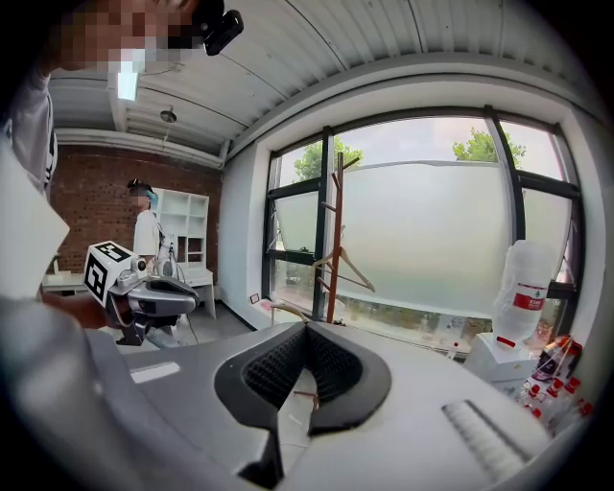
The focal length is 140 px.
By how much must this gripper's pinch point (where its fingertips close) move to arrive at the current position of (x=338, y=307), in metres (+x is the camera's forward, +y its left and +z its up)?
(0.636, -0.179, -0.256)

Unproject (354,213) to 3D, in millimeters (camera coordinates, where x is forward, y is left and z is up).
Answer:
(1319, -459, 350)

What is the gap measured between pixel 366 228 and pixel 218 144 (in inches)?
110.41

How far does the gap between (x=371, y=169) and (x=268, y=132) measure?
1.413 m

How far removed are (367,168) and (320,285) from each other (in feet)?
4.065

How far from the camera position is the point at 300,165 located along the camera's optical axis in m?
1.744

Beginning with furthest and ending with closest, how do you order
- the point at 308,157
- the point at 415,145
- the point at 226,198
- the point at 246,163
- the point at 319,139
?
the point at 226,198 > the point at 246,163 > the point at 308,157 > the point at 319,139 > the point at 415,145

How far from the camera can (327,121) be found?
4.162ft

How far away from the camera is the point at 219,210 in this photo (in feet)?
8.014

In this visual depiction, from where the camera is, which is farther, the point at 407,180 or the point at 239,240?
the point at 239,240

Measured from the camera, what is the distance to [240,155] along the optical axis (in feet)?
6.654

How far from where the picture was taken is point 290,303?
1.856 meters

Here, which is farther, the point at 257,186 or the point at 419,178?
the point at 257,186

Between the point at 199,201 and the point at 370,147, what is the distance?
8.181ft

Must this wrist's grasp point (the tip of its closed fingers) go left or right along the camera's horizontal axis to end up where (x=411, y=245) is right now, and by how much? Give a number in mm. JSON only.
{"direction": "right", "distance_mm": 853}

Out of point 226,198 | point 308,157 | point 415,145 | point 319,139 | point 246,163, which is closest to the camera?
point 415,145

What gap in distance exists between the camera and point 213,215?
2.365m

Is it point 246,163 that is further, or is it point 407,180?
point 246,163

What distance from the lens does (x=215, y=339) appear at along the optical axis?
1506mm

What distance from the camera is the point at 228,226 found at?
2163mm

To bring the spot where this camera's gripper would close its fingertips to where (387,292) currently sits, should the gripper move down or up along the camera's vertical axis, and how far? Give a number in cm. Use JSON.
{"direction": "down", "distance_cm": 32.2}

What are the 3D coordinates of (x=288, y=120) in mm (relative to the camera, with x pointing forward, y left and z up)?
(1347, 209, 1509)

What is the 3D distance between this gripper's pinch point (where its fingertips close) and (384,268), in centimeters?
126.1

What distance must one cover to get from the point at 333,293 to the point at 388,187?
3.434ft

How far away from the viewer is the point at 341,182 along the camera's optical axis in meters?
0.658

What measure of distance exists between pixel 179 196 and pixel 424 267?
3091mm

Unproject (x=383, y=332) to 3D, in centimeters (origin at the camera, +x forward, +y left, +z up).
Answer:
(117.9, -73.3, -78.3)
